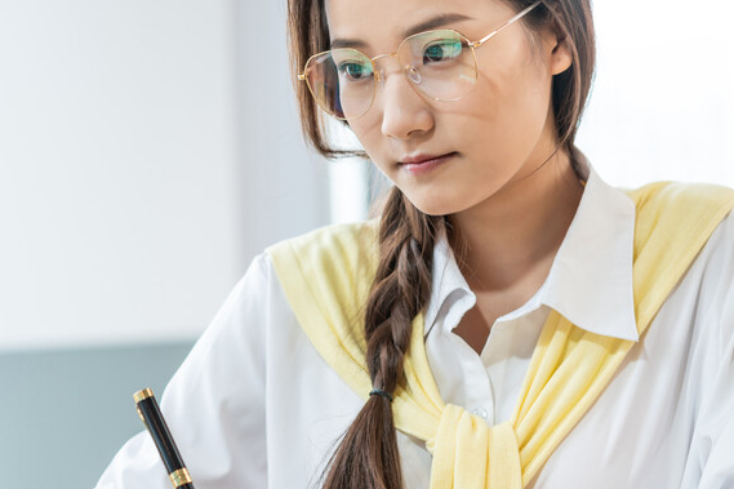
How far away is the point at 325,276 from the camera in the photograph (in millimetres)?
1464

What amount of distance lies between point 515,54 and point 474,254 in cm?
27

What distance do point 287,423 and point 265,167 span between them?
1930mm

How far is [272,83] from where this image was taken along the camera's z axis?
3.34 meters

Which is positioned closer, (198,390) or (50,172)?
(198,390)

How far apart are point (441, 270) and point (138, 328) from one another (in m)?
1.89

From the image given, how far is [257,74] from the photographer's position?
3276 mm

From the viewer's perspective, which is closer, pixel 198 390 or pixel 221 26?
pixel 198 390

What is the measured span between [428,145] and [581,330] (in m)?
0.25

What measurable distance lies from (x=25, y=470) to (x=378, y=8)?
2323mm

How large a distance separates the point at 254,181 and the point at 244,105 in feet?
0.63

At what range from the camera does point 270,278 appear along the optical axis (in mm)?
1479

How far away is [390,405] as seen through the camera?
130 cm

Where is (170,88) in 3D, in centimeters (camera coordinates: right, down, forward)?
(-49, -39, 319)

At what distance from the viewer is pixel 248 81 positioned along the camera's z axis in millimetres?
3225

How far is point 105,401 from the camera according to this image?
3.21 metres

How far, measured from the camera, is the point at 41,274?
324 cm

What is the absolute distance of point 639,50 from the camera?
333 centimetres

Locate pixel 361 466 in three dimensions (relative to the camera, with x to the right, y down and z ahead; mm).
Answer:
(-5, 219, 1271)

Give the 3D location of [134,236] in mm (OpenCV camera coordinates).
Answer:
(-583, -20, 3198)
